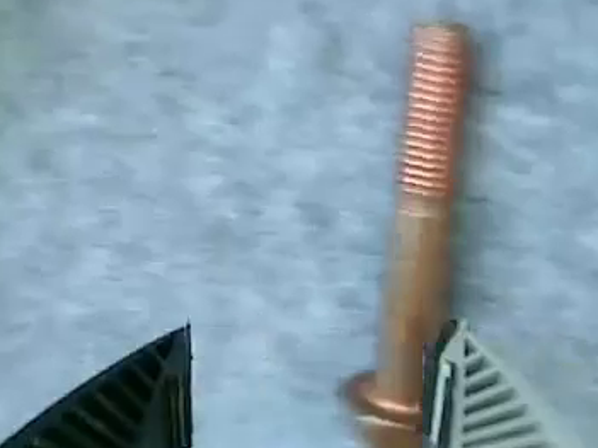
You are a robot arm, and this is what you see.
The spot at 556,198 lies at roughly 5 inches from the camera.
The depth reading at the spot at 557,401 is 6 inches.
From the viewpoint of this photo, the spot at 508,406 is 4 inches away.
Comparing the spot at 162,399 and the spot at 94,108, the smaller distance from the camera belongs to the spot at 162,399.
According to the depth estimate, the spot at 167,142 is 6 inches from the camera.
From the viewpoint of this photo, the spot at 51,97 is 6 inches away.
